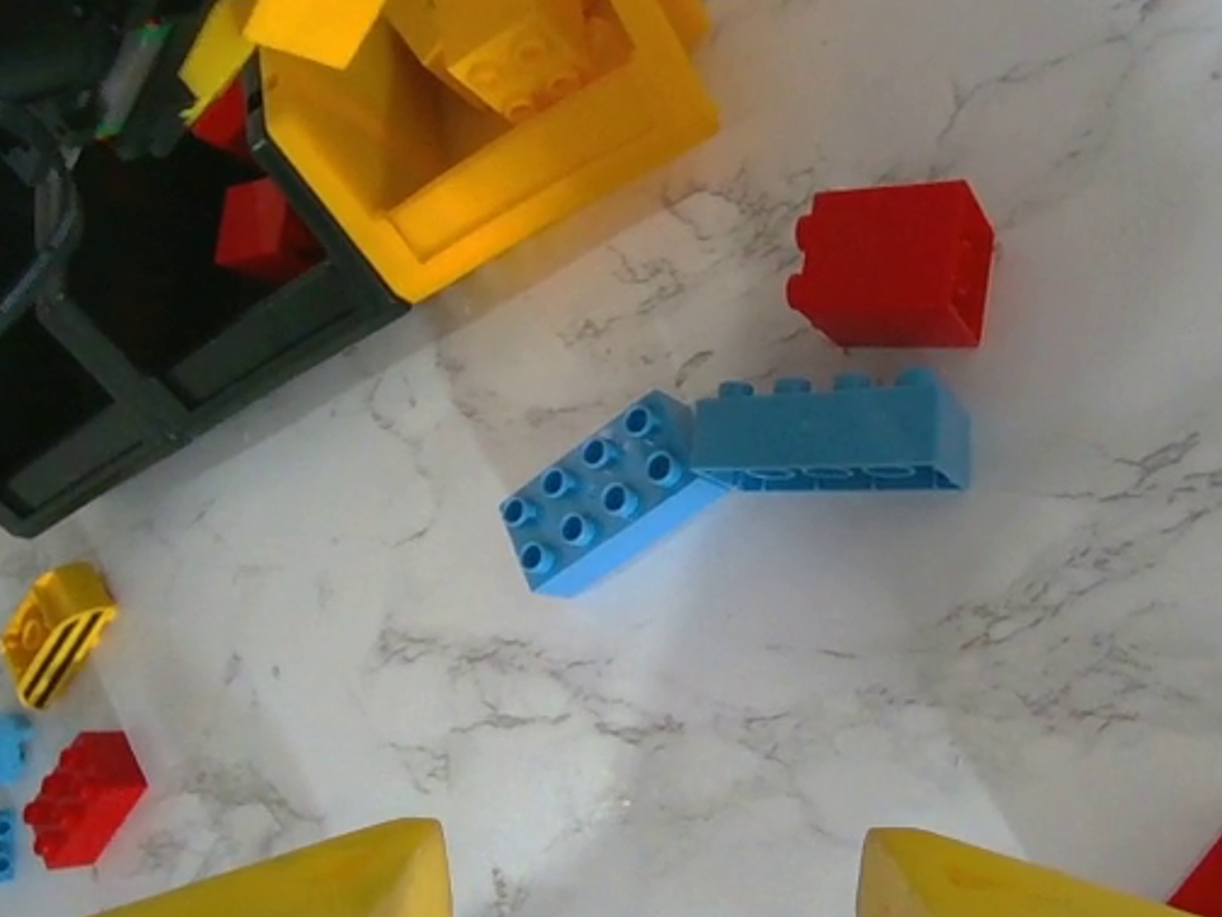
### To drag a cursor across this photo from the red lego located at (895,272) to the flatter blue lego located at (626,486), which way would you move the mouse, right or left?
Left

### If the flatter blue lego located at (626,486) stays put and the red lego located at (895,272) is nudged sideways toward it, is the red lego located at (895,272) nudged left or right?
Left

